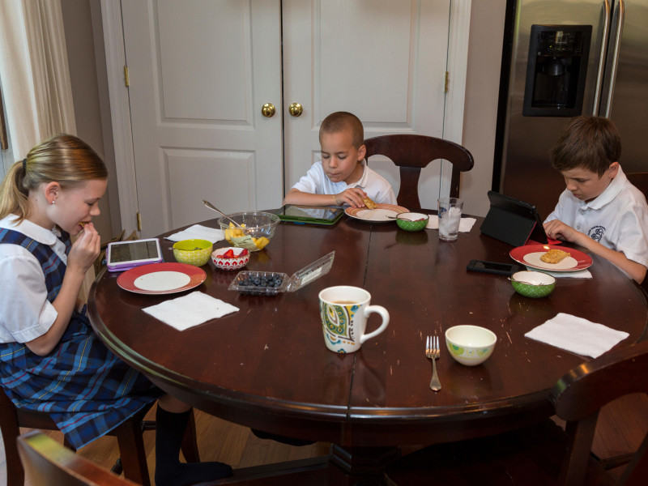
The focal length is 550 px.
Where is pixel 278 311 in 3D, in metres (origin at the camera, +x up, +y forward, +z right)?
(-0.15, 1.20, -0.10)

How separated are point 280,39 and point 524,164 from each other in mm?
1413

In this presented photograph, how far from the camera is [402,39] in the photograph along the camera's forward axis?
9.17ft

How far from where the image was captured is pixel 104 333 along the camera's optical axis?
43.4 inches

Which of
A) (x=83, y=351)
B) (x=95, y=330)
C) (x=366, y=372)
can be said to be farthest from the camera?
(x=83, y=351)

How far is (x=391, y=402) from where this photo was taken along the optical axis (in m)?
0.87

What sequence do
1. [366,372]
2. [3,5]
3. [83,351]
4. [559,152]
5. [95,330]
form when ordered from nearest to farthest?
[366,372], [95,330], [83,351], [559,152], [3,5]

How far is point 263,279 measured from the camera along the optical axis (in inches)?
51.6

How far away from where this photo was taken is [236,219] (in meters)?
1.78

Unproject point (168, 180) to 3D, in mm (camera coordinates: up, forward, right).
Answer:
(360, 3158, -890)

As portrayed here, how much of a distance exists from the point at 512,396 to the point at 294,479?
65cm

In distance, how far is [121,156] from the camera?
3086 millimetres

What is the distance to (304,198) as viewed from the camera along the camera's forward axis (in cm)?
212

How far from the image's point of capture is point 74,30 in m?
2.76

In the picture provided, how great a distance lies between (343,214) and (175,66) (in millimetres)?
1582

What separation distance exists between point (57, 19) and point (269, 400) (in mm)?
2286

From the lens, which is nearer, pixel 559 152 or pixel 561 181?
pixel 559 152

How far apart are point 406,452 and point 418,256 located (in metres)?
0.77

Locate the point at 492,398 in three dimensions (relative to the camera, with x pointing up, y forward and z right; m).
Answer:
(-0.25, 0.88, 0.27)

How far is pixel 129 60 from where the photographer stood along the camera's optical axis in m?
2.97

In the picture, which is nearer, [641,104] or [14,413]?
[14,413]

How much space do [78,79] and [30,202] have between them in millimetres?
1701

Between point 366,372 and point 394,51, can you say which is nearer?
point 366,372
